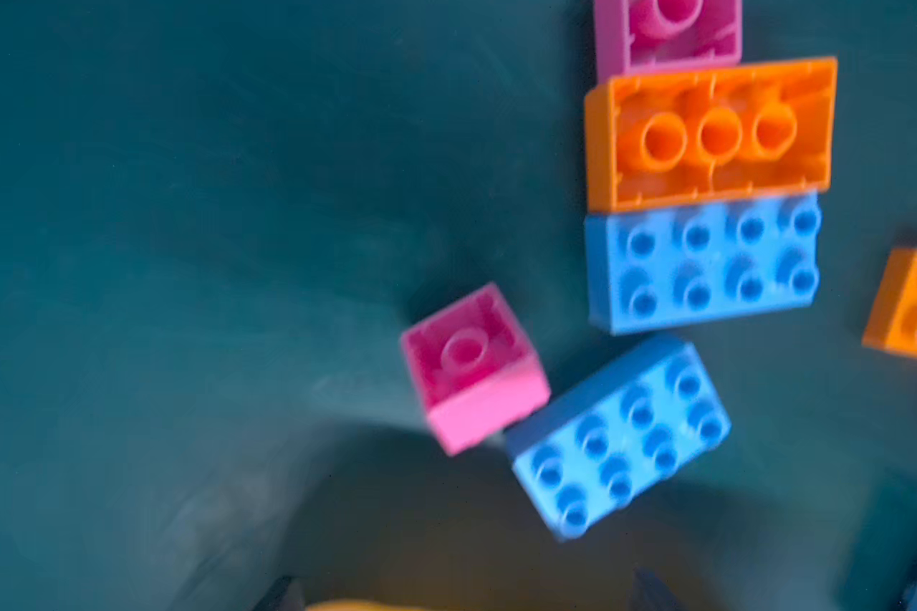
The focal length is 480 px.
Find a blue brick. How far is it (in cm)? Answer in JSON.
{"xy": [620, 435], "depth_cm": 15.0}
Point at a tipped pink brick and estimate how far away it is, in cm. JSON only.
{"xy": [472, 365], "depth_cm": 13.3}
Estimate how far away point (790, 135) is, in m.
0.133
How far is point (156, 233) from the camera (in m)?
0.142
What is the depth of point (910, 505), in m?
0.185
